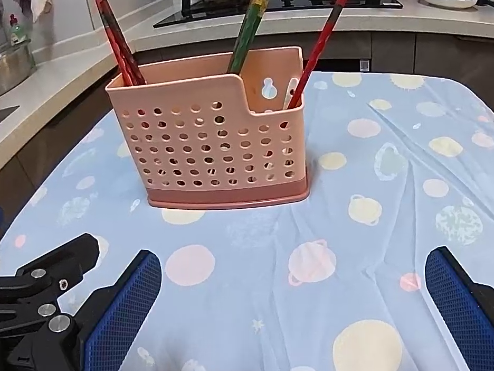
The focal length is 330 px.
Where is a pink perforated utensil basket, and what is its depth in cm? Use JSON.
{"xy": [205, 137], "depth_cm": 29.1}
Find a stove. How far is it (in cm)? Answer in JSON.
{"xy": [225, 1], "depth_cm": 100.5}
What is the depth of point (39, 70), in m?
0.788
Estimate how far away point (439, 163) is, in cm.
36.7
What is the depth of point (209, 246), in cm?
29.7
